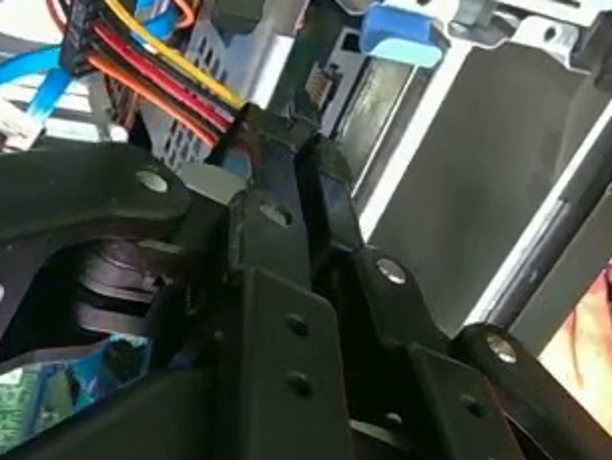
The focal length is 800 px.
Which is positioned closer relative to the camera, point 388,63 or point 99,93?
point 388,63

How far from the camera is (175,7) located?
8.57 inches

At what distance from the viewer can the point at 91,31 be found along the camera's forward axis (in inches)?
6.17

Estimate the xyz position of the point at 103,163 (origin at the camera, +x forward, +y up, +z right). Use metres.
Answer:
(0.110, 0.009, -0.029)

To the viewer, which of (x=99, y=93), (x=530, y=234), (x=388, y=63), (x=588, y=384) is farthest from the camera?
(x=588, y=384)

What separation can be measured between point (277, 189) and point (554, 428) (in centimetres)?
5.6

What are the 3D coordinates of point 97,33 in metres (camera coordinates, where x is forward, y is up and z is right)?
(0.157, 0.040, -0.042)

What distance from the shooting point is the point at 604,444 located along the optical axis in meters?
0.11

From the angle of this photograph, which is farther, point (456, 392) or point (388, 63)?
point (388, 63)

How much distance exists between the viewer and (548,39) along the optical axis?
0.619 feet

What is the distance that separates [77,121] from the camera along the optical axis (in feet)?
1.07

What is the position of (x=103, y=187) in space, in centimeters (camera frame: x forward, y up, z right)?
(10.6, 0.6, -2.8)

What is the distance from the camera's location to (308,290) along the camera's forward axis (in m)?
0.11

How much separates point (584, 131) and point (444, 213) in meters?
0.08

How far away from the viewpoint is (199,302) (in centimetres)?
11.8

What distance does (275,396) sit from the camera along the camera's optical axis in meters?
0.08

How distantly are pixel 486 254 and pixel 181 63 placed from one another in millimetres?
136

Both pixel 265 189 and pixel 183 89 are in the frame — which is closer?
pixel 265 189

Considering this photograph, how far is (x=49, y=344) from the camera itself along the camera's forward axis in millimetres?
107

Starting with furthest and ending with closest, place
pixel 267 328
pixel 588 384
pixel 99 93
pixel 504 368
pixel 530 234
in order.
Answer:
pixel 588 384, pixel 99 93, pixel 530 234, pixel 504 368, pixel 267 328

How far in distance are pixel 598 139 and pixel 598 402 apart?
0.39 meters

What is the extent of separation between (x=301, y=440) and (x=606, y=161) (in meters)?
0.15

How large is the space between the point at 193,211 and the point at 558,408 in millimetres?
60
